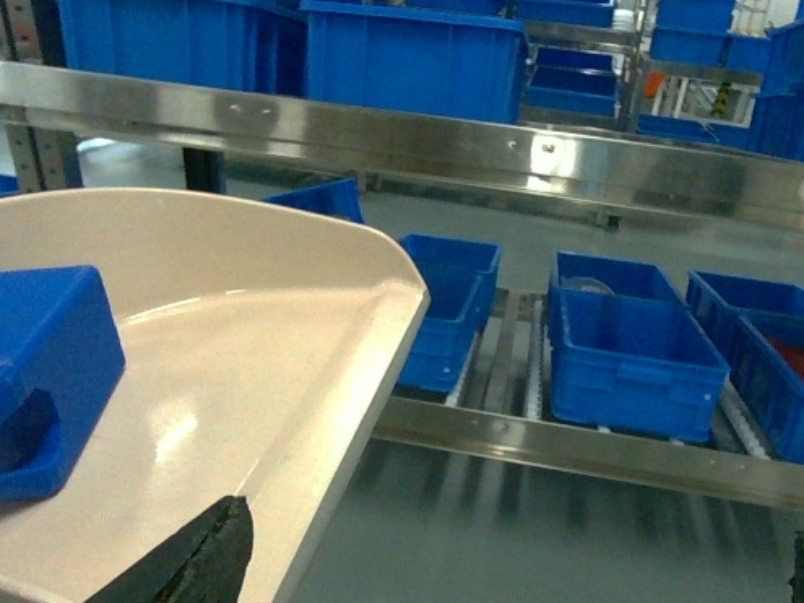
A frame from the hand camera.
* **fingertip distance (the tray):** 228 mm.
